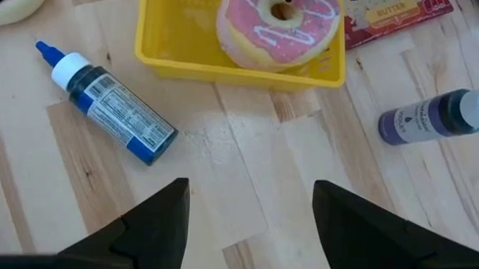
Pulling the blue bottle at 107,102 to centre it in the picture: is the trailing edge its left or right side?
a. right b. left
b.
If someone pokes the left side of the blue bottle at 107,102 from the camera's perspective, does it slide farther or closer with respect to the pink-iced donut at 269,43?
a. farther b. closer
b.
